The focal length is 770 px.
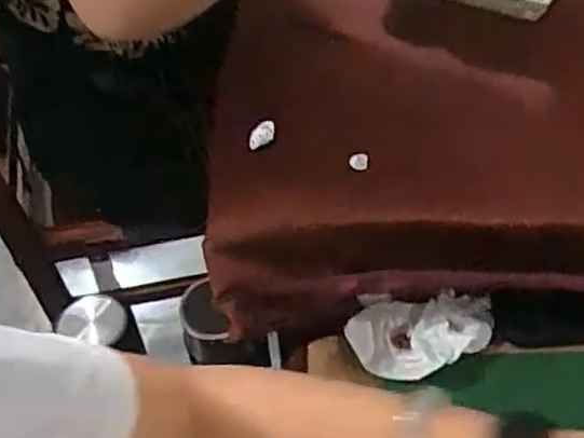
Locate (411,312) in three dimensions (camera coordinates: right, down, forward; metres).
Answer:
(0.083, 0.064, 0.530)

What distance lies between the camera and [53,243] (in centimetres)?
100.7

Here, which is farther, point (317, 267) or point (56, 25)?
point (56, 25)

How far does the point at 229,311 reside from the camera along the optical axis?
0.460m

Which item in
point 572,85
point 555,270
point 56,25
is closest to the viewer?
point 555,270

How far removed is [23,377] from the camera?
11.48 inches

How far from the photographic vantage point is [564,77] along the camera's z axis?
0.586 meters

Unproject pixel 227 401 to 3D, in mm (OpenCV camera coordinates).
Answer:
(-29, 83, 348)

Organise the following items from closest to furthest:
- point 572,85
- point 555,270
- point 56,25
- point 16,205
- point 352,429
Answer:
1. point 352,429
2. point 555,270
3. point 572,85
4. point 56,25
5. point 16,205

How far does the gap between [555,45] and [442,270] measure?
0.230m

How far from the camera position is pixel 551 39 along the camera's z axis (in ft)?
1.955

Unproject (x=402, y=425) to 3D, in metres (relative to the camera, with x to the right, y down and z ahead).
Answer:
(0.047, 0.089, 0.331)

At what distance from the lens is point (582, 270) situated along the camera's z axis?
0.468 m

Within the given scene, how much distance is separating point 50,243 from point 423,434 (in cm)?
77.6

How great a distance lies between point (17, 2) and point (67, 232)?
31.6 centimetres

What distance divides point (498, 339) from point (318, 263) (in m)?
0.152

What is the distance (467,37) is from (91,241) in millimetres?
594

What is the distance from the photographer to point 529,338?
20.99 inches

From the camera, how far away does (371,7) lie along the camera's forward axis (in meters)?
0.635

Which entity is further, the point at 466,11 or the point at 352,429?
the point at 466,11

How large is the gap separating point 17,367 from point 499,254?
292 millimetres

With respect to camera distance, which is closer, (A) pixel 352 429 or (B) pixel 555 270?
(A) pixel 352 429

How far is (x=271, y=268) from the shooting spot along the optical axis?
18.51 inches
